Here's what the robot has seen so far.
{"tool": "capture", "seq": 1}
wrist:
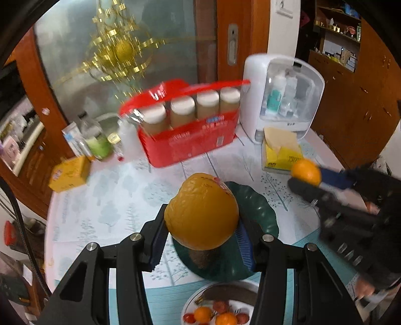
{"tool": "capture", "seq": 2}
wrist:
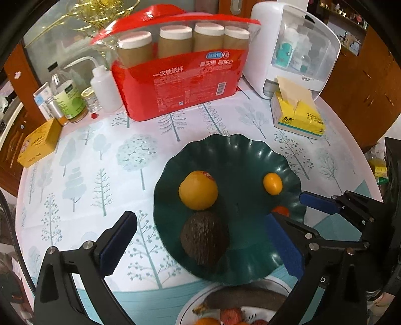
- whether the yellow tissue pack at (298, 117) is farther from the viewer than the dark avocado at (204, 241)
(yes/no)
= yes
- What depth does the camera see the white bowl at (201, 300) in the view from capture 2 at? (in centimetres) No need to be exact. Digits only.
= 16
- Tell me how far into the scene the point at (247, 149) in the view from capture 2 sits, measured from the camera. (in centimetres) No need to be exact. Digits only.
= 27
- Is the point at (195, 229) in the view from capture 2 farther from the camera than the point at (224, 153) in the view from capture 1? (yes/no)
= no
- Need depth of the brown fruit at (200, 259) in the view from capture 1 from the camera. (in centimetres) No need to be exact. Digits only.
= 25
